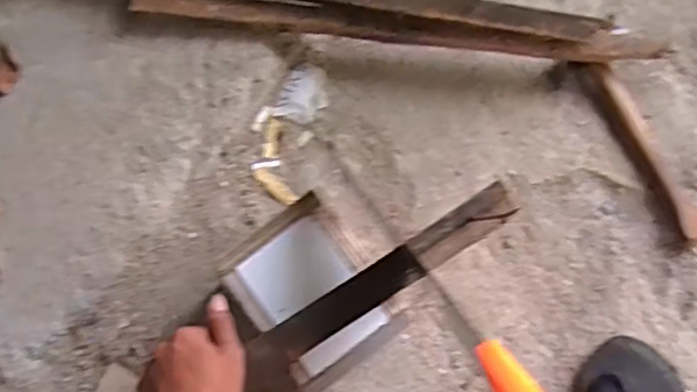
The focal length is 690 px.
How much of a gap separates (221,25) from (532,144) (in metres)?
0.369

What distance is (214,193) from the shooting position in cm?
74.9

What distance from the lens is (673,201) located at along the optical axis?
0.779 m

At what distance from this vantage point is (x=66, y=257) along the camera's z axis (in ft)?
2.272

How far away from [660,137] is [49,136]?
2.197ft

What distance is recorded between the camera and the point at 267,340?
0.609 metres

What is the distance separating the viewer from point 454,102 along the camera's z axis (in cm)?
80.0

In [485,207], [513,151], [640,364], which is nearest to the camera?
[485,207]

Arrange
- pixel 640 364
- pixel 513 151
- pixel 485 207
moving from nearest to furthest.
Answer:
pixel 485 207 < pixel 640 364 < pixel 513 151

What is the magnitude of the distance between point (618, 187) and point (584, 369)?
0.204 m

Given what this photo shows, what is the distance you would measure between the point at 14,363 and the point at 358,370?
0.351m

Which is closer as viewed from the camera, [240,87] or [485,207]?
[485,207]

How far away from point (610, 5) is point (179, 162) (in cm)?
53.1

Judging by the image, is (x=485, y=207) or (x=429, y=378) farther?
(x=429, y=378)

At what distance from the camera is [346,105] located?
0.788m

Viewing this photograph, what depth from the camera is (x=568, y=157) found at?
30.74 inches

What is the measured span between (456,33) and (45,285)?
505 mm

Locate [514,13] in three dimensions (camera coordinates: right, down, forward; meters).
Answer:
(0.173, -0.191, 0.751)

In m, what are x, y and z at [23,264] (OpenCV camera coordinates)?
(-0.333, 0.070, 0.681)

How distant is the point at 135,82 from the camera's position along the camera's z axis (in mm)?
748

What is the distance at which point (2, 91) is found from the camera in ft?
2.416

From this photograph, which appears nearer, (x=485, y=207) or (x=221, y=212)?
(x=485, y=207)

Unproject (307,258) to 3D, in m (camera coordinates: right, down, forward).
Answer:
(-0.039, 0.059, 0.641)
